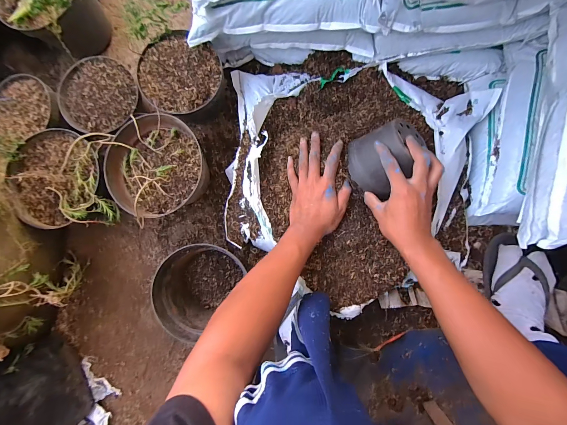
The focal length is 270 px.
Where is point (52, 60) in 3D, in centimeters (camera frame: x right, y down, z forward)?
(-57.3, -37.9, 66.0)

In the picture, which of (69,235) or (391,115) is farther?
(69,235)

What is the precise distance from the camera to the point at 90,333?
0.581 metres

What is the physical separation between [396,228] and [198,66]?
1.466 ft

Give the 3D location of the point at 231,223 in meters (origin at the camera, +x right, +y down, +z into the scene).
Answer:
(-0.105, 0.022, 0.537)

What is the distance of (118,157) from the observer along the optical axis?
491mm

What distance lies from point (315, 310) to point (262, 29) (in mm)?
468

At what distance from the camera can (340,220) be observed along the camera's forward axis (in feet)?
1.526

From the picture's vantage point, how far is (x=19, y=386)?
0.468m

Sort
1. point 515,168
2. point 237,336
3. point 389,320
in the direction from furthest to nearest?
point 389,320 > point 515,168 > point 237,336

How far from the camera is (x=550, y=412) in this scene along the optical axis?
267mm

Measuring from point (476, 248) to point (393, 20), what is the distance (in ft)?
1.555

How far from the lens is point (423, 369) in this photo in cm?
57.3

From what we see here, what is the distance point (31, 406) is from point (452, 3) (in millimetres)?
935

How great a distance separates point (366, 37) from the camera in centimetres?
49.5

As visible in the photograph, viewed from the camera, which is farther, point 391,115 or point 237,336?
point 391,115

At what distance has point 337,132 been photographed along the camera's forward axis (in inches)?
19.45

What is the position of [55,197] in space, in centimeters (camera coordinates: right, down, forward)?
(-40.8, -2.7, 47.6)

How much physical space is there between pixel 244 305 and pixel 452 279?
284mm

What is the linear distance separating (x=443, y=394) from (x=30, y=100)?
1.014 meters

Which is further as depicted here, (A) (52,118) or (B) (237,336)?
(A) (52,118)

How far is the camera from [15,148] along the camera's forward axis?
1.535ft

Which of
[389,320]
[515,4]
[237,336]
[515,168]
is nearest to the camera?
[237,336]
